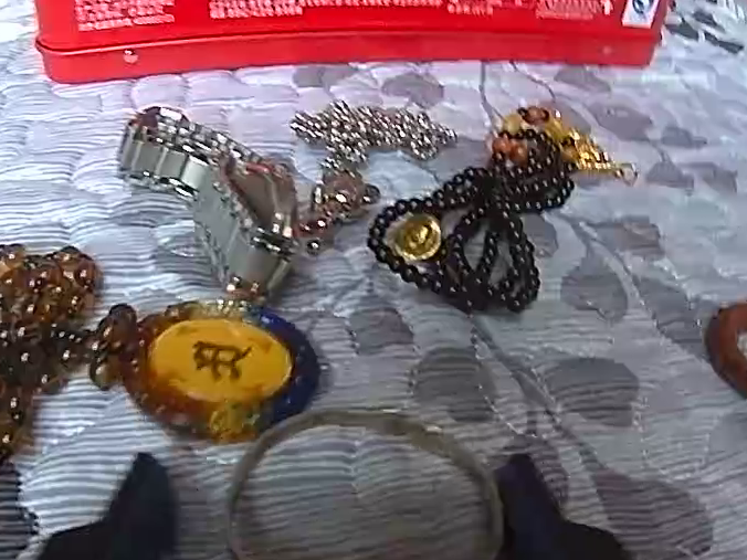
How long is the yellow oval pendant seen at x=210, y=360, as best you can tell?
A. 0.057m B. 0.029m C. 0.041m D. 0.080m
B
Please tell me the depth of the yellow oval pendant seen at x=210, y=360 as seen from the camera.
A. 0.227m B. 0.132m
B
